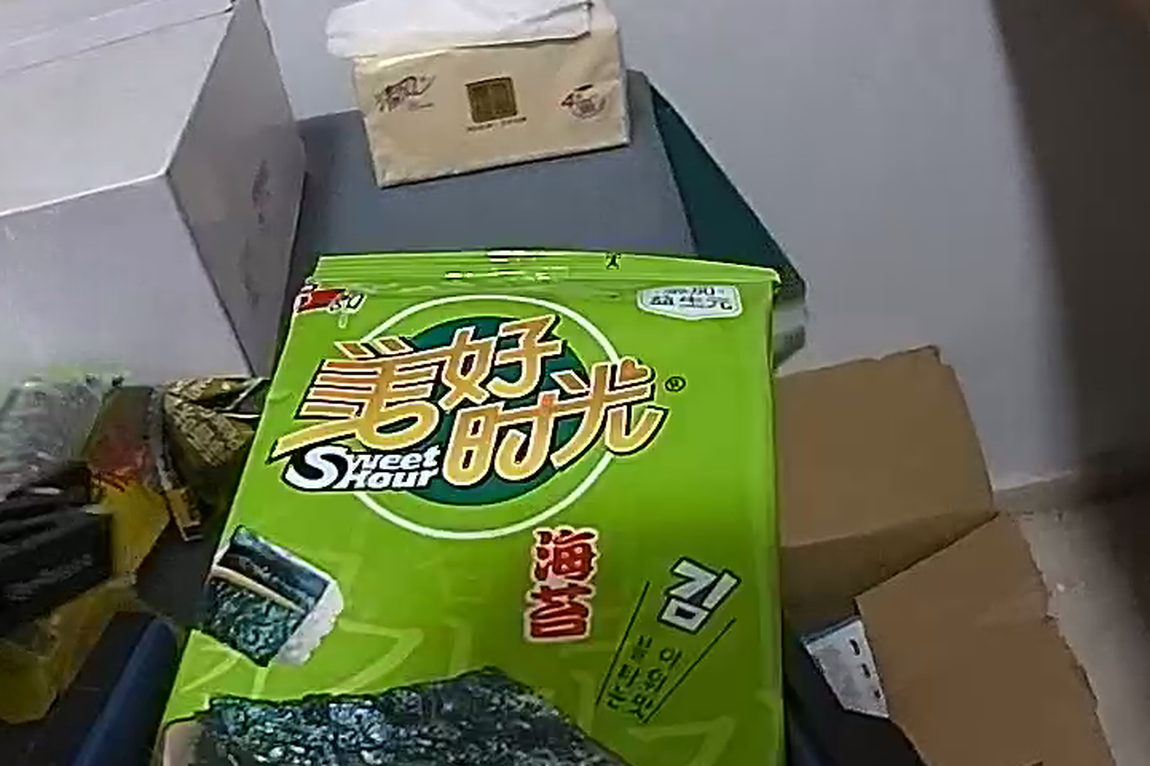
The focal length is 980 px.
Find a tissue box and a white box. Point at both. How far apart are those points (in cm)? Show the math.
Tissue box: pixel (442, 107), depth ≈ 48.1 cm
White box: pixel (168, 244), depth ≈ 34.1 cm
Gap across the image ≈ 13.2 cm
Depth gap = 48.1 - 34.1 = 14.0 cm
Straight-line distance = sqrt(gap across the image^2 + depth gap^2) = sqrt(13.2^2 + 14.0^2) = 19.2 cm
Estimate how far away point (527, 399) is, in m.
0.13
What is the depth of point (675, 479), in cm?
11.9
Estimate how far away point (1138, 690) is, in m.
0.77
